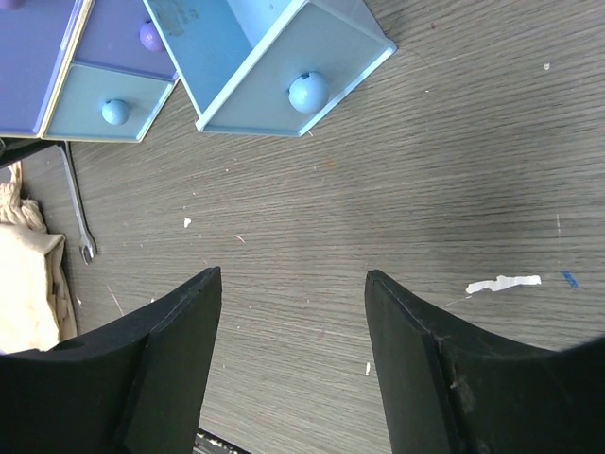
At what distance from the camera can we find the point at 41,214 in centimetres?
52.1

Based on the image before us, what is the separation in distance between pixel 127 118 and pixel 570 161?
0.28 meters

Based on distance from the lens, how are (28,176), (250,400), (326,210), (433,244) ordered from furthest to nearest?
(28,176)
(250,400)
(326,210)
(433,244)

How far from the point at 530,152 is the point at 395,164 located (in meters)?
0.06

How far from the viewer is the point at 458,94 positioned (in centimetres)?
16.7

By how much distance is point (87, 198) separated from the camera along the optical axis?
42.5 centimetres

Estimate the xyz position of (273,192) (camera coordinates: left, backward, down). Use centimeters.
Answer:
(1.6, -24.4, -2.5)

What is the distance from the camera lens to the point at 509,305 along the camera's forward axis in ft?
0.54

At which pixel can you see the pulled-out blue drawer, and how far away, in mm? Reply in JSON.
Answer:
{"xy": [284, 57], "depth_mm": 148}

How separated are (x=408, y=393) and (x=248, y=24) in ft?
0.75

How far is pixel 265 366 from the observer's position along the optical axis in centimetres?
27.3

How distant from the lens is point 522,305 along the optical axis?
16.2 cm

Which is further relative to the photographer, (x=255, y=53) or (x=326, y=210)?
(x=326, y=210)

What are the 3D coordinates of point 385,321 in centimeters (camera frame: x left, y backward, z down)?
(-2.7, -11.3, 2.7)

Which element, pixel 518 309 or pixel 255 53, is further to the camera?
pixel 518 309

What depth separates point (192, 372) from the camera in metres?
0.11

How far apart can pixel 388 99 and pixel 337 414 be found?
191 millimetres

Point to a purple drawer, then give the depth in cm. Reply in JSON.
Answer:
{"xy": [113, 32], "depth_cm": 22.9}

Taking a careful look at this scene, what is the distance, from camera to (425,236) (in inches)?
7.28
